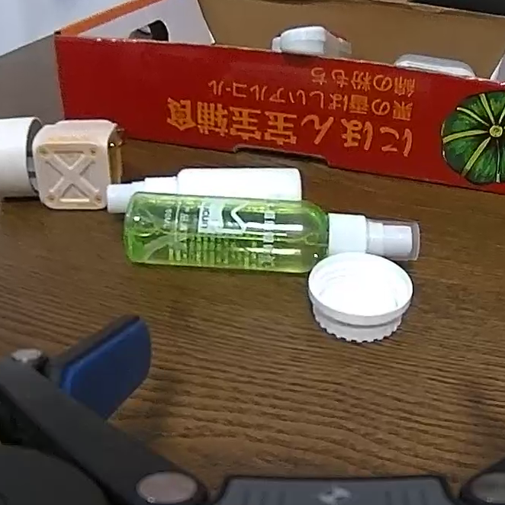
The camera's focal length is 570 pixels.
Which thirds line would the white cap located at (358, 292) have to cross the centre of the frame to reach: right or left?
A. left
B. right
Answer:
A
To drag the white cap located at (358, 292) away from the white bottle located at (205, 182), should I pull it rightward in the picture?
A. yes
B. no
Answer:
A
